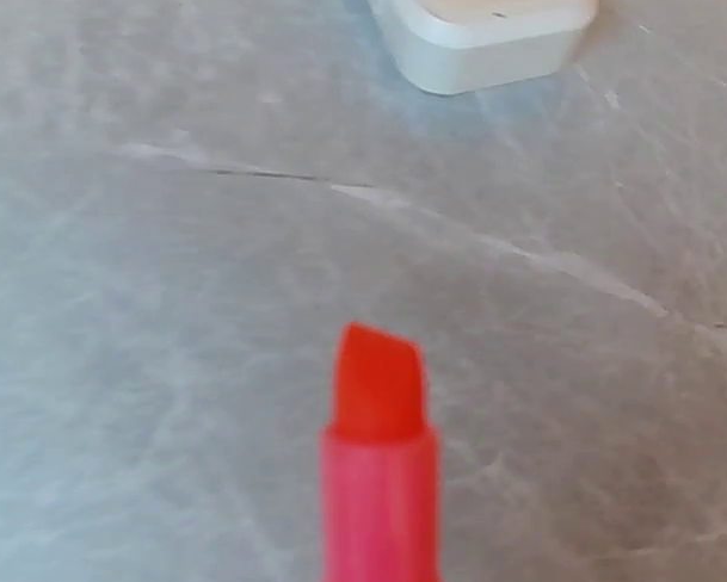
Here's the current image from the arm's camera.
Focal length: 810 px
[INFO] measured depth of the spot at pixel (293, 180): 20 centimetres
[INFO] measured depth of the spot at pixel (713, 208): 20 centimetres
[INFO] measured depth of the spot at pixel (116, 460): 18 centimetres
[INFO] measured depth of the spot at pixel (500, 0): 19 centimetres
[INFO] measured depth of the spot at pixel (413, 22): 19 centimetres
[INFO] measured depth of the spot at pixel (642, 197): 20 centimetres
